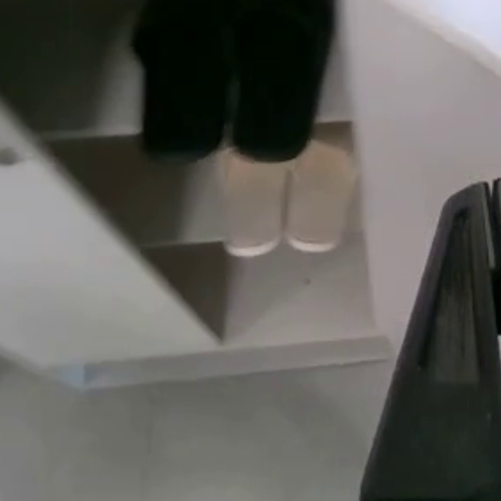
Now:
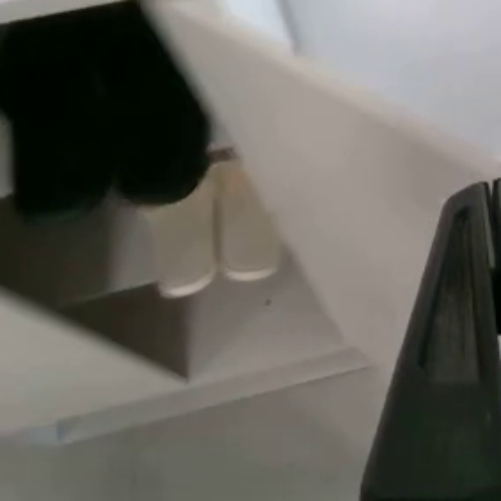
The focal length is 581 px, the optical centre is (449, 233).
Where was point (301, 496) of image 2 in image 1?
[309, 473]
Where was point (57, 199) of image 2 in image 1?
[179, 142]
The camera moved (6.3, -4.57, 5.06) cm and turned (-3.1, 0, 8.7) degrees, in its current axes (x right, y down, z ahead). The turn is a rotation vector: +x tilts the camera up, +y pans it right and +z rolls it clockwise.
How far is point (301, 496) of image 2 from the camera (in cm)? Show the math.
In image 1: (309, 473)
Lens distortion: small
With the camera's turn undone = (309, 473) rotated by (3.1, 0, -8.7) degrees = (347, 455)
Parallax in x = 347 - 301 = 46 px
Pixels from centre = 347 - 449 = -102 px
Depth = (focal length * move right - pixels from centre * move ahead) / parallax = (581 * 6.3 - (-102) * 5.06) / 46 = (3660.3 - (-516.12)) / 46 = 4176.42 / 46 = 90.8 cm
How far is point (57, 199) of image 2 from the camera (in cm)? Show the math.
In image 1: (179, 142)
Lens distortion: small
With the camera's turn undone = (179, 142) rotated by (3.1, 0, -8.7) degrees = (164, 152)
Parallax in x = 164 - 57 = 107 px
Pixels from centre = 164 - 449 = -285 px
Depth = (focal length * move right - pixels from centre * move ahead) / parallax = (581 * 6.3 - (-285) * 5.06) / 107 = (3660.3 - (-1442.1)) / 107 = 5102.4 / 107 = 47.7 cm
